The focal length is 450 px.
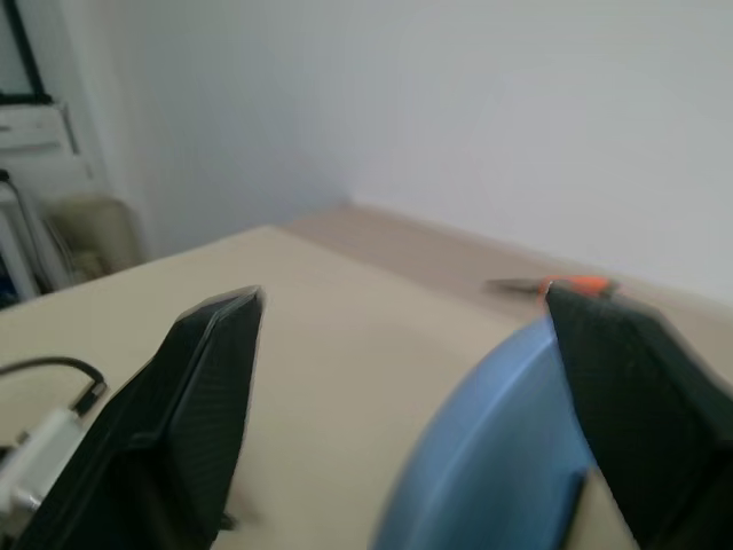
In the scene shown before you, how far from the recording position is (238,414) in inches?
3.19

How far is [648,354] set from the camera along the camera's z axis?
6.7 cm

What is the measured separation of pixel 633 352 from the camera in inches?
2.74

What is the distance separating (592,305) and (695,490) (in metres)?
0.03

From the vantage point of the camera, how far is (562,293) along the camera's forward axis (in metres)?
0.10

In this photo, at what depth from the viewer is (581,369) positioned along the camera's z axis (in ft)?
0.28

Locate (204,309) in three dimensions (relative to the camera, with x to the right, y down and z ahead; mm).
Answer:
(-27, 6, 79)

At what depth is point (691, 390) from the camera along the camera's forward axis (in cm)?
6.1

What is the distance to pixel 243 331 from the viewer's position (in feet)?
0.28

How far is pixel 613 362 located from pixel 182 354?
6.9cm

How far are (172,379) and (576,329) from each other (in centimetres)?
7.2

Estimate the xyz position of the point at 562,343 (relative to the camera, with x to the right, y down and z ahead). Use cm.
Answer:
(4.1, 1.4, 9.2)

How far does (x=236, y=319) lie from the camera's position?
0.267ft

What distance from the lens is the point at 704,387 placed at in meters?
0.06

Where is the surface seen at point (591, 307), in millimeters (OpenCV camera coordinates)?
(43, 6, 83)
